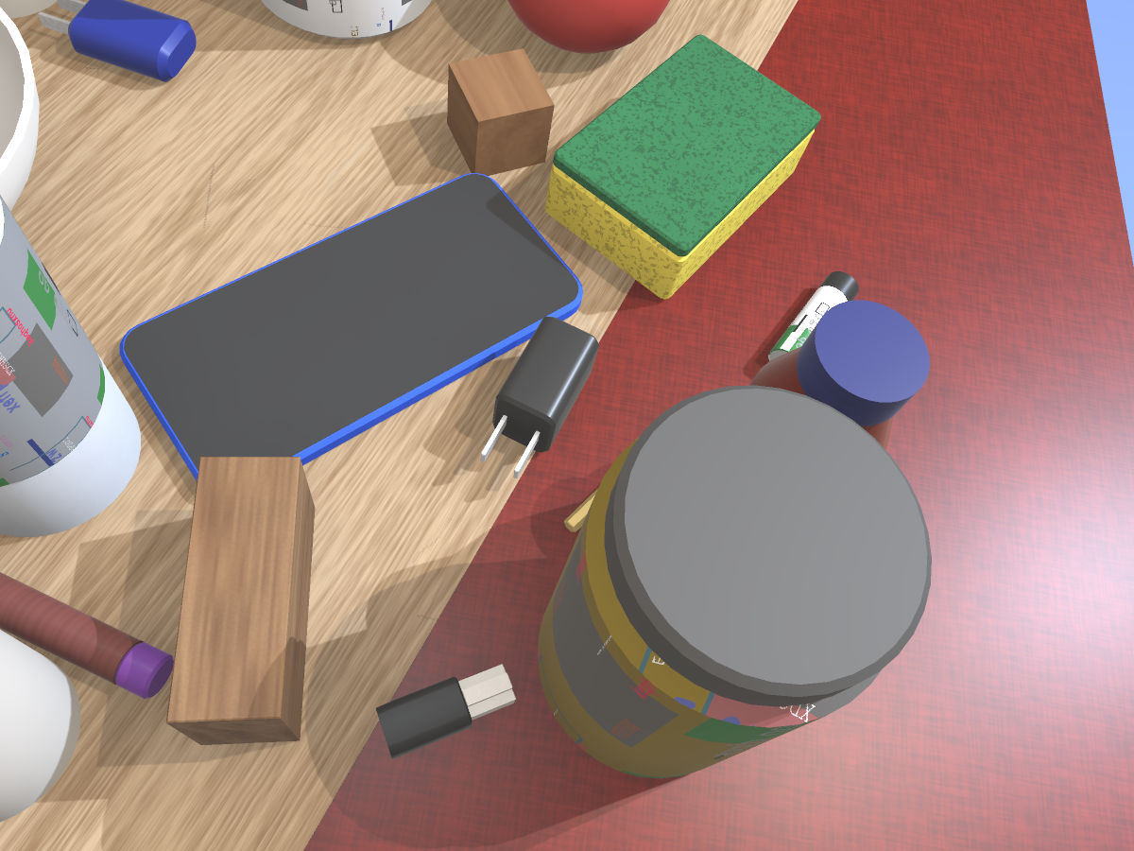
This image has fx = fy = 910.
Input: What depth does the camera see point (220, 440) at? [inches] Roughly is fine. Answer in JSON.
Output: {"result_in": 12}
Input: Calculate the distance from the cube located at (499, 112) to point (220, 475). [inches] Roughly is fine. Answer in JSON.
Output: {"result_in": 7}
Input: From the camera's viewpoint, is point (220, 475) closer in than the sponge located at (678, 164)? Answer in JSON.
Output: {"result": true}
Input: Which one is deeper in the image, the plug located at (442, 709) or the cube located at (499, 112)? Answer in JSON.
Output: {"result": "cube"}
Input: What's the z-distance of the phone located at (350, 326) from the camera? [inches] Roughly is fine. Answer in JSON.
Output: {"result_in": 13}
Input: Is point (0, 0) less than 8in away from where the picture was taken? Answer in JSON.
Output: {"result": false}
Input: how much farther is point (995, 263) compared to point (278, 630)
[inches] Roughly is fine. Answer in JSON.
Output: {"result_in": 6}
